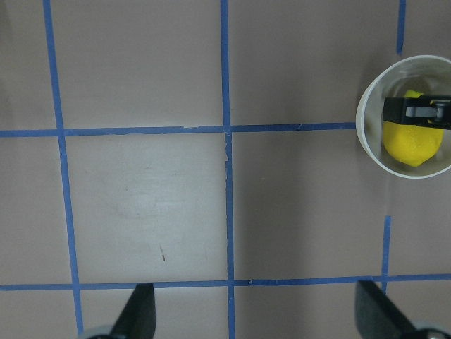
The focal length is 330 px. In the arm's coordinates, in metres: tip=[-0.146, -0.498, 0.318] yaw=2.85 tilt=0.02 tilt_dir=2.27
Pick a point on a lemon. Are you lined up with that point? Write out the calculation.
Lemon: pixel (412, 144)
Going straight down, the gripper lands at: (233, 182)
Offset right in the image ≈ 0.234 m
Offset up in the image ≈ 0.053 m
Image right, in the arm's axes = (cos(yaw), sin(yaw)) = (cos(2.85), sin(2.85)) = (-0.958, 0.287)
Image up, in the arm's axes = (-sin(yaw), cos(yaw)) = (-0.287, -0.958)
Move = offset right × image right + offset up × image up = 0.234 × (-0.958, 0.287) + 0.053 × (-0.287, -0.958) = (-0.239, 0.016) m
Target = tip + move = (-0.146, -0.498) + (-0.239, 0.016) = (-0.385, -0.482) m
Distance to move = √((-0.239)² + 0.016²) = 0.240 m
Lined up (within 0.02 m)? 0.240 ≥ 0.02, so no
